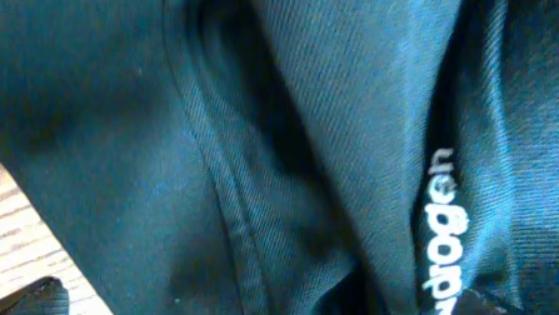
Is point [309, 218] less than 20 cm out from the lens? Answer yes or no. Yes
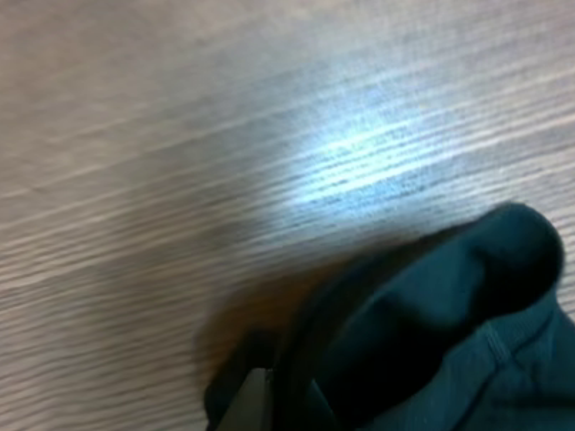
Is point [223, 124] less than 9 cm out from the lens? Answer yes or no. No
